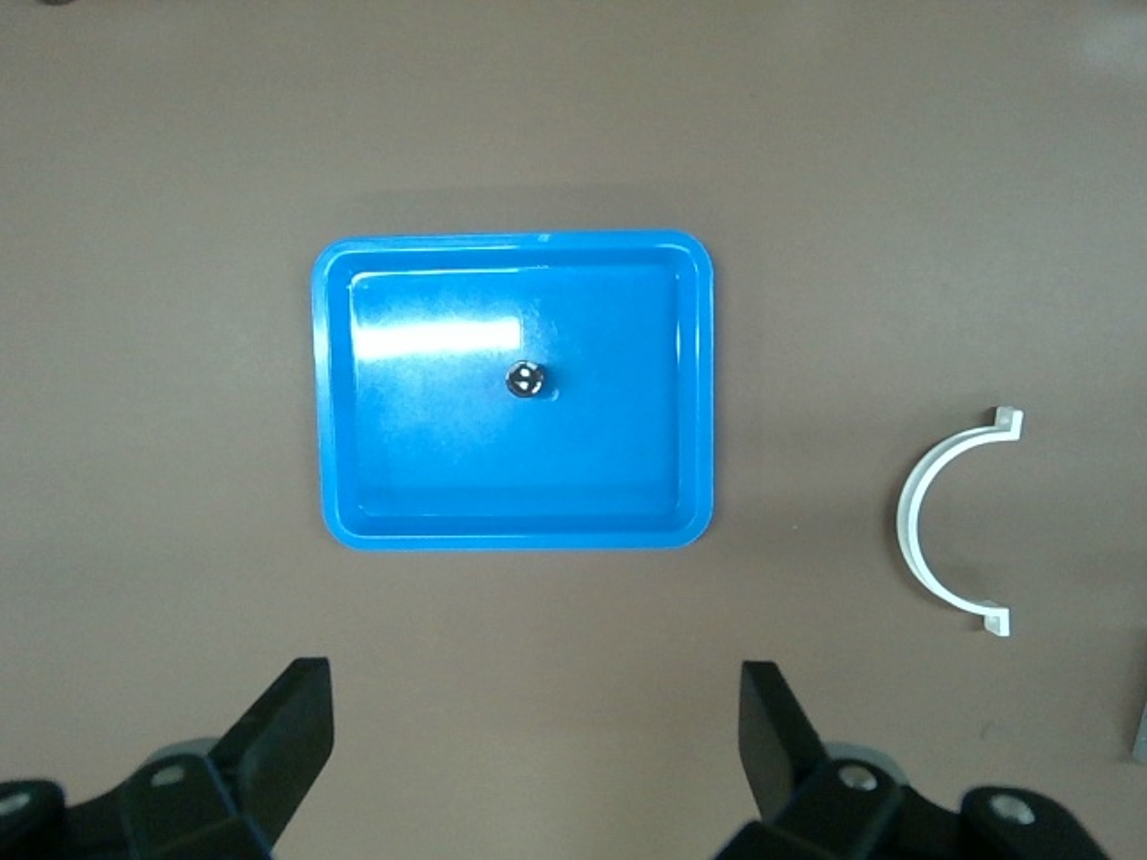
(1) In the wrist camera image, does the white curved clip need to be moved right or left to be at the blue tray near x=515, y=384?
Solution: left
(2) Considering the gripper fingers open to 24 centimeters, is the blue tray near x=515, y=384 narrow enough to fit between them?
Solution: no
